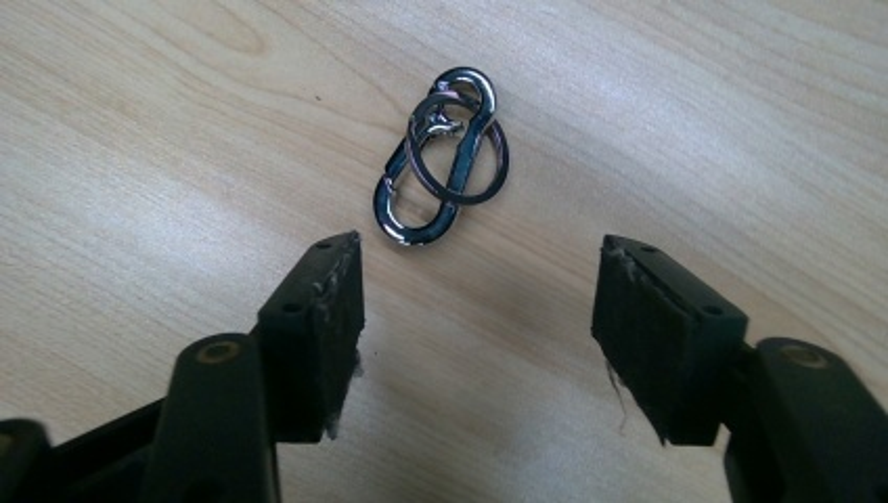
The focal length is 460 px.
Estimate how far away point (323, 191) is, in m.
0.125
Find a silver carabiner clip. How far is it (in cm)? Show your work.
Position in the image: (430, 122)
Opposite edges: (410, 243), (489, 84)
Apparent size = √((489 - 410)² + (243 - 84)²) = 178 px
Real size ≈ 4.7 cm
Depth = focal length · real size / apparent size = 460 · 4.7 / 178 = 12.1 cm
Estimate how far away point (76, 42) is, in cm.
12.3
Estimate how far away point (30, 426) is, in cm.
5.4
